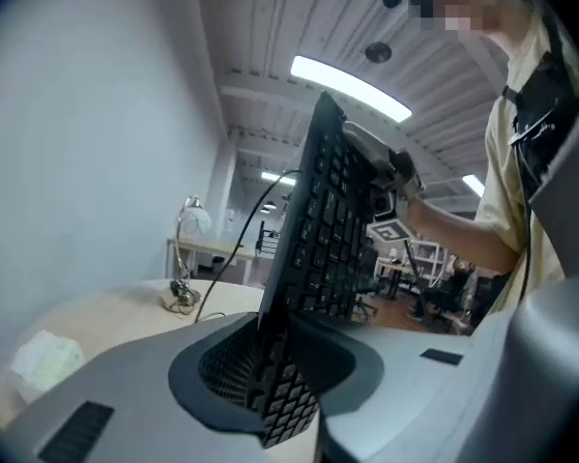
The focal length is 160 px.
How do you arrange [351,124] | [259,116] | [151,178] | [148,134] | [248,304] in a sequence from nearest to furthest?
[351,124], [248,304], [148,134], [151,178], [259,116]

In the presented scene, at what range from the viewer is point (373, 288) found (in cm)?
219.8

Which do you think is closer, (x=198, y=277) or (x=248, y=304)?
(x=248, y=304)

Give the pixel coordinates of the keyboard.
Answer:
(329, 212)

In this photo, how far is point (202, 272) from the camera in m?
2.526

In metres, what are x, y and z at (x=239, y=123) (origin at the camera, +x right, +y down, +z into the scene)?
(-0.939, -2.146, 2.635)

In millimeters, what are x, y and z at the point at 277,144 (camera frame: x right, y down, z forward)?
(-241, -1893, 3133)

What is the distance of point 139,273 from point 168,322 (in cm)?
112.7

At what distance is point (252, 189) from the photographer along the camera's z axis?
5.299m

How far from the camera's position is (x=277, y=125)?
2632mm

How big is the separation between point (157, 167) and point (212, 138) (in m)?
1.408

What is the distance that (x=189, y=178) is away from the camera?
65.65 inches

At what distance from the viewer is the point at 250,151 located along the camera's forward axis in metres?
3.042

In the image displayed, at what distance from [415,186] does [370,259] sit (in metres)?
2.311

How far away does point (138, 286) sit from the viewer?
0.447 meters

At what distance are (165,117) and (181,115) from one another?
0.923 ft

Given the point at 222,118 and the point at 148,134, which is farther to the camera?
the point at 222,118

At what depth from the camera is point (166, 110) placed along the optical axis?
0.846m
